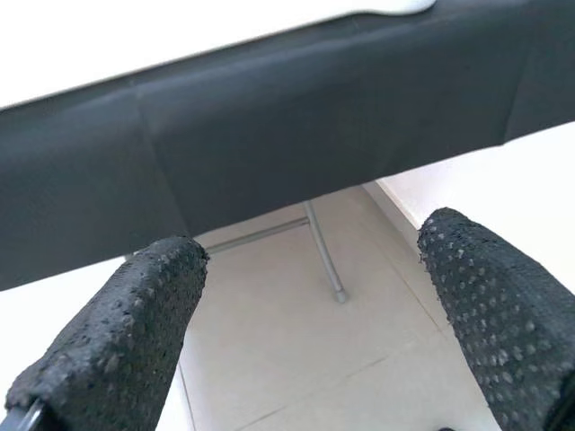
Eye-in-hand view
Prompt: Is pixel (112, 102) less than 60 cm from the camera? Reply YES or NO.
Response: YES.

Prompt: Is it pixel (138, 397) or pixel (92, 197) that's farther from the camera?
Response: Pixel (92, 197).

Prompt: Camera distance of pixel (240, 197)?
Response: 35.5 cm.

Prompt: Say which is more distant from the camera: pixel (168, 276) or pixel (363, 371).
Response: Pixel (363, 371).

